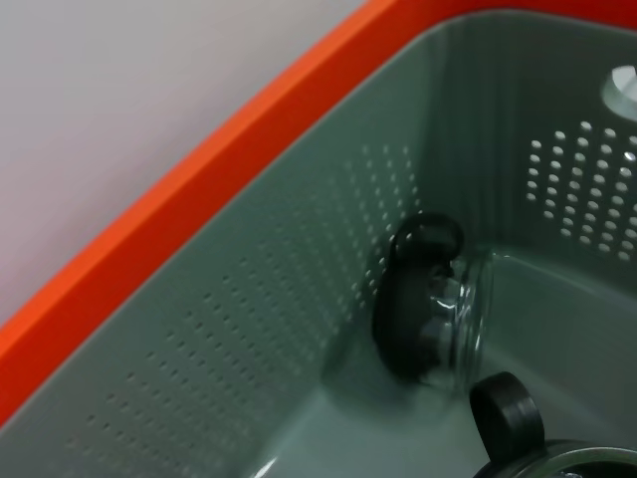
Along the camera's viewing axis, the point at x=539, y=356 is 0.33 m out.
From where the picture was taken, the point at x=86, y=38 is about 0.19 m away.
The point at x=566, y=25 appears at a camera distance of 0.23 m.
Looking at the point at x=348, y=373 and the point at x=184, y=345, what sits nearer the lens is the point at x=184, y=345.
